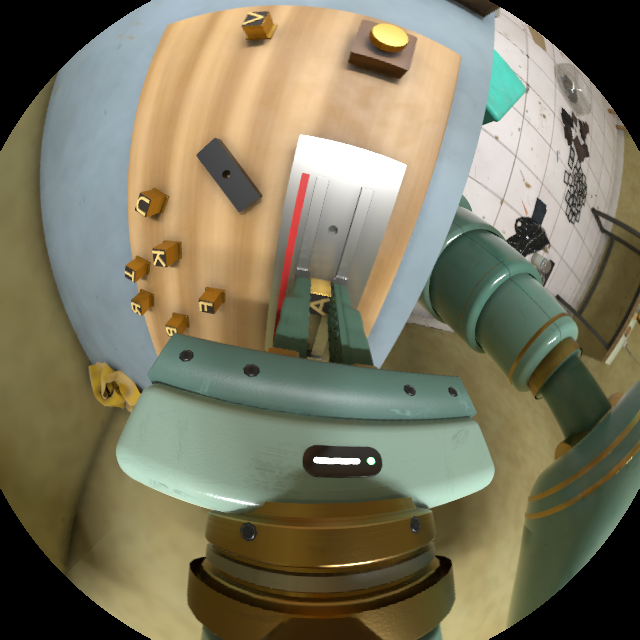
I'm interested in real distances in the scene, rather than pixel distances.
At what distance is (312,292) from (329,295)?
11 mm

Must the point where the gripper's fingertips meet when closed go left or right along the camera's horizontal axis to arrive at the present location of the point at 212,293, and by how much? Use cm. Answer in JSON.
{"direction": "left", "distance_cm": 9.4}

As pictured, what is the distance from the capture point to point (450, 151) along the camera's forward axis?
11.9 centimetres

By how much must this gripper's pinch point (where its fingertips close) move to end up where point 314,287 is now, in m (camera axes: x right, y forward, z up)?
(-0.003, -0.005, 0.003)

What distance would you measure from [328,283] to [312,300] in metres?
0.022

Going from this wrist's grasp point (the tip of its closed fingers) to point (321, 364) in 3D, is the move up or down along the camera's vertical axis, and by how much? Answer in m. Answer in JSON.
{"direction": "down", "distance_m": 0.033}

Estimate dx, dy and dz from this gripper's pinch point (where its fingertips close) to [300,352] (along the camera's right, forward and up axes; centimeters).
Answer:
(-0.7, -6.4, -3.2)

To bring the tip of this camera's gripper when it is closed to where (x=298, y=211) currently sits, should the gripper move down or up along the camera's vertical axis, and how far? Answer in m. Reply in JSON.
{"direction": "up", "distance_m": 0.052}

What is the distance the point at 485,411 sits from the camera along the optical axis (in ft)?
2.225

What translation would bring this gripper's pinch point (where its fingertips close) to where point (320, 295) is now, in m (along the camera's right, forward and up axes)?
(0.001, -0.010, -0.003)

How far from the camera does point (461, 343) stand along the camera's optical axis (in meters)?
1.071

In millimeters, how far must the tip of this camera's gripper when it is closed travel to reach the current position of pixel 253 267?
64

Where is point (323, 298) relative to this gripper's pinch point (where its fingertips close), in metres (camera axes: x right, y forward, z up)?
(0.003, -0.009, -0.005)

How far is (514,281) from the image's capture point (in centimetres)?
28.6

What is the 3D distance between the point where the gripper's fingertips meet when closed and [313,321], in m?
0.036

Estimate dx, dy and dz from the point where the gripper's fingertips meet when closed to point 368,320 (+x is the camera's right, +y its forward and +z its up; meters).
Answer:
(0.047, 0.054, -0.019)

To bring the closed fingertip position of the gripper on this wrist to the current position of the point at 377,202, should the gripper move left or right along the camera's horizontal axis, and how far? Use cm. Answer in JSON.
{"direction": "right", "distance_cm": 3.8}

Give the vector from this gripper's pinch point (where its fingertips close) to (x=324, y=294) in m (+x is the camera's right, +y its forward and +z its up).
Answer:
(0.004, -0.010, -0.002)

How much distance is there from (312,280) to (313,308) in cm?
2.2

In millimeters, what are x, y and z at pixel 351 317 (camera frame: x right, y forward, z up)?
(17, 116, 1)
